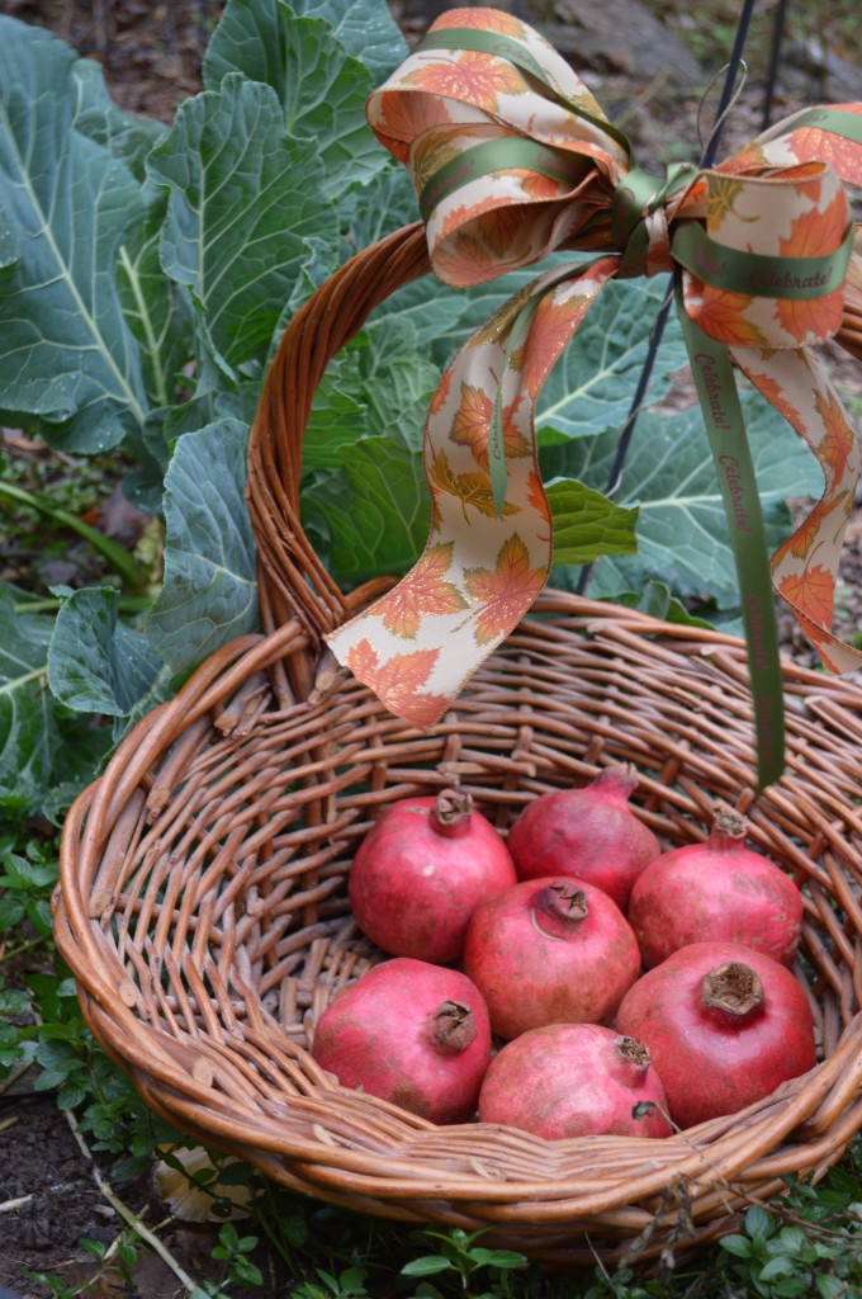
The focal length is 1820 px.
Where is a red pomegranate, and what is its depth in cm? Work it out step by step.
Position in the image: (719, 1026)
Opposite edges: (617, 1011), (813, 1044)
Apparent size = √((813 − 617)² + (1044 − 1011)²) = 199 px
True size ≈ 8.5 cm
Distance = focal length × true size ÷ apparent size = 1820 × 8.5 ÷ 199 = 77.7 cm
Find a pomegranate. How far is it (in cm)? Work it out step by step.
Position in the image: (574, 1085)
Opposite edges: (484, 1077), (663, 1091)
Apparent size = √((663 − 484)² + (1091 − 1077)²) = 180 px
True size ≈ 7.5 cm
Distance = focal length × true size ÷ apparent size = 1820 × 7.5 ÷ 180 = 75.8 cm
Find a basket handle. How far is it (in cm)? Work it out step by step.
Position in the image: (288, 421)
Opposite edges: (269, 632), (359, 254)
Apparent size = √((359 − 269)² + (632 − 254)²) = 389 px
True size ≈ 18.1 cm
Distance = focal length × true size ÷ apparent size = 1820 × 18.1 ÷ 389 = 84.7 cm
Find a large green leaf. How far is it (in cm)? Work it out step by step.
Position in the image: (238, 213)
Opposite edges: (233, 72), (247, 372)
Apparent size = √((247 − 233)² + (372 − 72)²) = 300 px
True size ≈ 16.8 cm
Distance = focal length × true size ÷ apparent size = 1820 × 16.8 ÷ 300 = 101.9 cm
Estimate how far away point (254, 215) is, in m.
1.035
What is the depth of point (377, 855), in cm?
88.7
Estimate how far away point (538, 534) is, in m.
0.814
